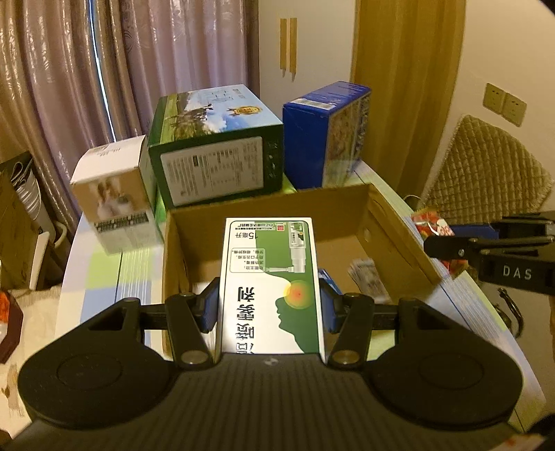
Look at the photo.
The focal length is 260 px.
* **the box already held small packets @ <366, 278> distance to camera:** 40.5 cm
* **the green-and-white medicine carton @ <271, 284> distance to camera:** 13.4 cm
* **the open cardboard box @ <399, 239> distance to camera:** 35.7 cm
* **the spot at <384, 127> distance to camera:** 71.9 cm
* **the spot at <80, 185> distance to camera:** 34.3 cm
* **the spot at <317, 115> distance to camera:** 40.8 cm
